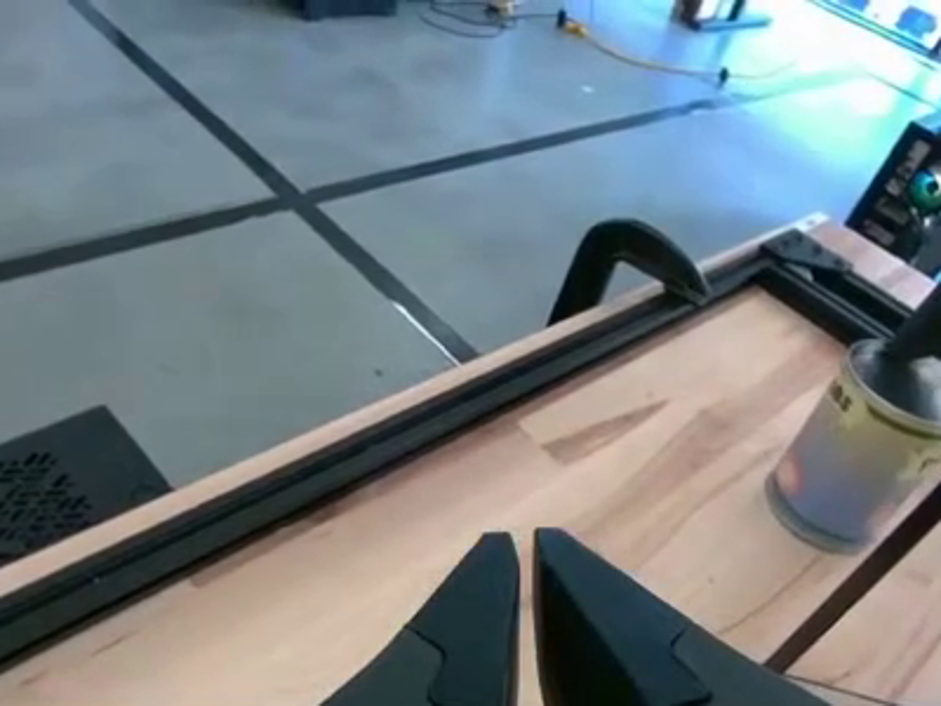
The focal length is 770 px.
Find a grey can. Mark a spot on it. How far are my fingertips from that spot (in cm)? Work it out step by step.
Where the fingertips would meet: at (522, 564), depth: about 11.0 cm
Grey can: at (897, 413), depth: about 37.0 cm
Ahead = object depth - fingertip depth = 37.0 - 11.0 = 26.0 cm
Right of the fingertips: about 20.8 cm
Down from the fingertips: about -2.8 cm
Straight-line distance = sqrt(ahead^2 + right^2 + down^2) = sqrt(26.0^2 + 20.8^2 + (-2.8)^2) = 33.4 cm
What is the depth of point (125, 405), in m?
1.525
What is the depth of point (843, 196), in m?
2.966
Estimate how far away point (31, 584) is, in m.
0.303
